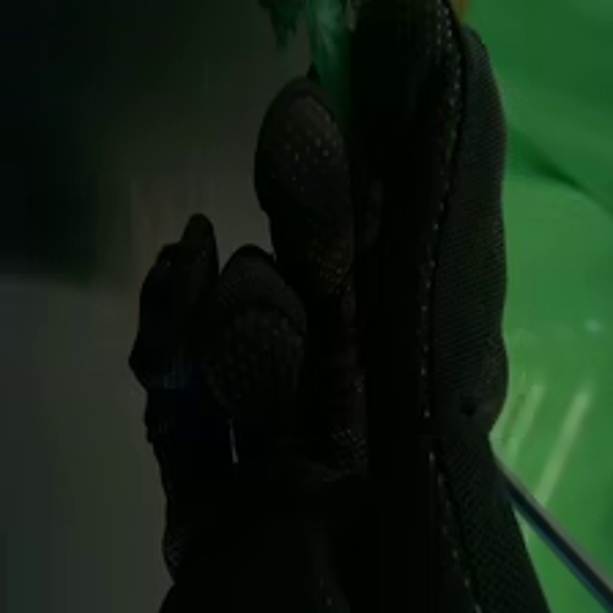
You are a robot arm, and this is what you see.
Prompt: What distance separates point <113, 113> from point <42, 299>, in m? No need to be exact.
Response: Approximately 0.07 metres.

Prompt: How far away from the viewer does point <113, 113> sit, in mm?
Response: It's 158 millimetres away.

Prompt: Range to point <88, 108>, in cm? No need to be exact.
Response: Roughly 15 centimetres from the viewpoint.

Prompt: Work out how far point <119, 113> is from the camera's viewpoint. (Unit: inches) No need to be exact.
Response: Somewhere near 6 inches.

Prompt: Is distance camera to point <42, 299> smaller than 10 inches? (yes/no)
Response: Yes.

